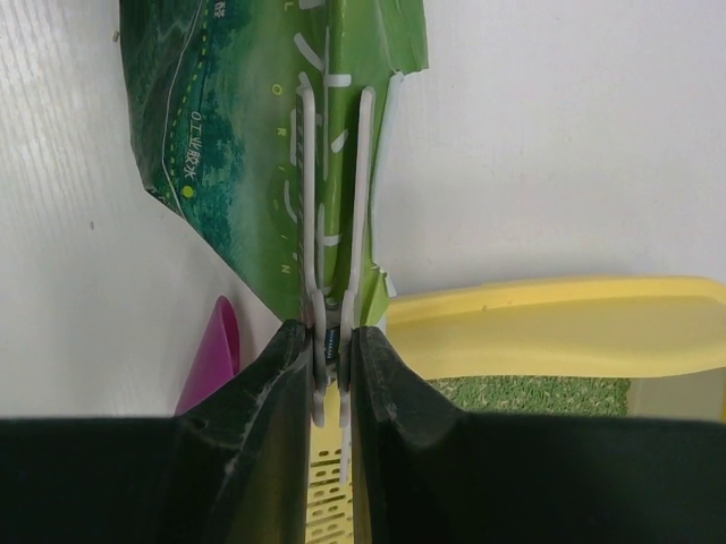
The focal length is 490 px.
- depth margin the spot at (694, 402) over the spot at (52, 115): 132 mm
- depth margin the spot at (652, 58) over the spot at (302, 325): 255 mm
- depth margin the spot at (475, 158) over the spot at (272, 155): 185 mm
- spatial distance the spot at (694, 402) to the spot at (272, 155): 401 mm
- est. distance the spot at (52, 115) to the spot at (475, 158): 274 mm
- camera-to-spot at (250, 356) distance: 335 mm
